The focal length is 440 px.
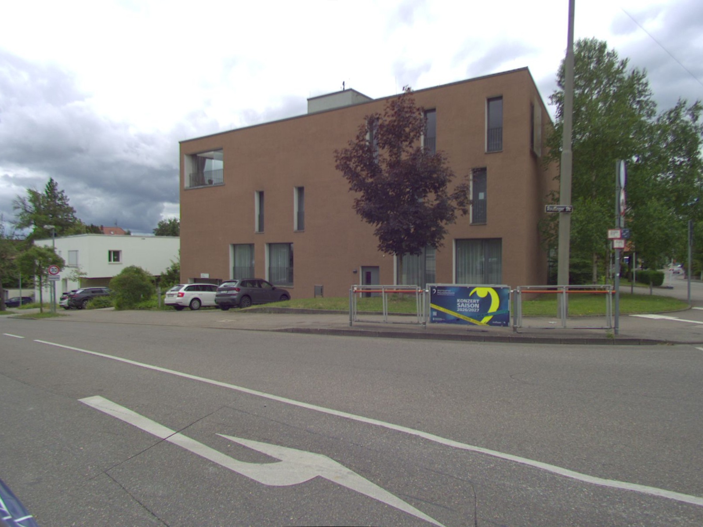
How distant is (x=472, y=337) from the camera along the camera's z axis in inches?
387

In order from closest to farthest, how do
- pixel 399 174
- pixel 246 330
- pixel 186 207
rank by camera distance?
pixel 246 330
pixel 399 174
pixel 186 207

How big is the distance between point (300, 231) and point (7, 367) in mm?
18853

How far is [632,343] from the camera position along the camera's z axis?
9083 mm

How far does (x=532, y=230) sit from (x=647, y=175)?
4.95 meters

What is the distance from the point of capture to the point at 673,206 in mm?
18402

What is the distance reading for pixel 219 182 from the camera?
29490 mm

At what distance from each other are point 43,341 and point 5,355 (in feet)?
10.5

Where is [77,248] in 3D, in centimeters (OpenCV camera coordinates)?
(-3163, -168, 4931)

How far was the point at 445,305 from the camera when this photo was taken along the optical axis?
34.7 ft

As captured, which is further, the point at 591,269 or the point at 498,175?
the point at 591,269

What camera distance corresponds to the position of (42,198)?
7308 cm

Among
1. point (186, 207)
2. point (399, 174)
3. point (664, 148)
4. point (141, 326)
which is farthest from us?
point (186, 207)

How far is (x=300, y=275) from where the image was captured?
84.2 feet

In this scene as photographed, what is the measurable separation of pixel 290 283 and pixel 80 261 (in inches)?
1370

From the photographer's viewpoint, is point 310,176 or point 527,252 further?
point 310,176

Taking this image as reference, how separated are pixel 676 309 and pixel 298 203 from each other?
733 inches

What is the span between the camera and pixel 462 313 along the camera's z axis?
1045cm

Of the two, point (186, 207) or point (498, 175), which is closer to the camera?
point (498, 175)

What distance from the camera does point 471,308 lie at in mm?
10380

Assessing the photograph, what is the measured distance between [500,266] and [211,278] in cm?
1870

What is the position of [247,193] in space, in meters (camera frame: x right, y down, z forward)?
(-6.69, -4.32, 27.73)

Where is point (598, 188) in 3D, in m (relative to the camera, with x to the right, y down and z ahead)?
(11.46, -3.39, 20.85)
